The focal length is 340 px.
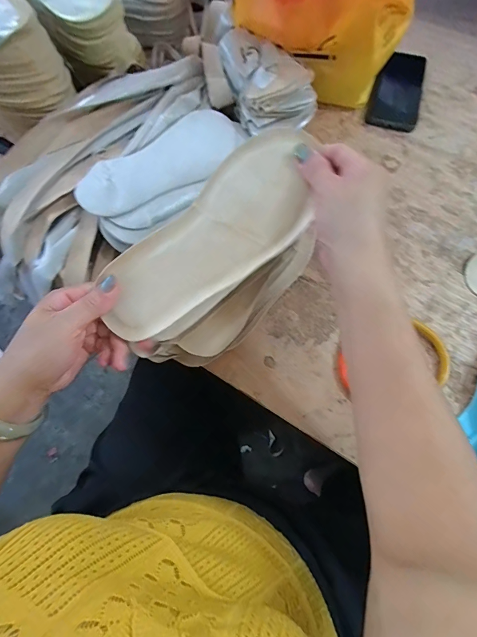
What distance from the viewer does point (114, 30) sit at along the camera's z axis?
445mm

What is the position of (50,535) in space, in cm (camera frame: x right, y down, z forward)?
(-12.4, 14.3, 22.6)

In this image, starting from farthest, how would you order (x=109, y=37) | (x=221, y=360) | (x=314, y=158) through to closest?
(x=109, y=37) > (x=221, y=360) > (x=314, y=158)

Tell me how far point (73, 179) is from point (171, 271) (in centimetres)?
22.8

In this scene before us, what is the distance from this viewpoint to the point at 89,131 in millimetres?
452

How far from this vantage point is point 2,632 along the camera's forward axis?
0.570ft

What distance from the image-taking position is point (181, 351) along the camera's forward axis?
1.188 ft

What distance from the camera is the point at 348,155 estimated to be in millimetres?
291

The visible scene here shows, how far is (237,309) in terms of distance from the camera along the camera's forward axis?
0.355 meters

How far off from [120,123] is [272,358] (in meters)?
0.375

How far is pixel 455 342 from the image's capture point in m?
0.403

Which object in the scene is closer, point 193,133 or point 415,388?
point 415,388

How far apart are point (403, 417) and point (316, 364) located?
0.144m

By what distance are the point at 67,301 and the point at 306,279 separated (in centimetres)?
27.5

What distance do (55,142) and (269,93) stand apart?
286 mm

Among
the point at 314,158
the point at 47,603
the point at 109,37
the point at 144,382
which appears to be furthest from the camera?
the point at 144,382

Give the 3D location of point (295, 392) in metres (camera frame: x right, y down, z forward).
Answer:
(0.064, 0.083, 0.382)

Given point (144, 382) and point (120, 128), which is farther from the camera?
point (144, 382)

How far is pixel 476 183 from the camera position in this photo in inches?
19.38

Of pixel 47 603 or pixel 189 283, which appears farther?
pixel 189 283

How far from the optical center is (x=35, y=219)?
0.418m

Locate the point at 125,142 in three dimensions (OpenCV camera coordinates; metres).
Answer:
(-0.151, -0.234, 0.454)

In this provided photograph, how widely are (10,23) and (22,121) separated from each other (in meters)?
0.112
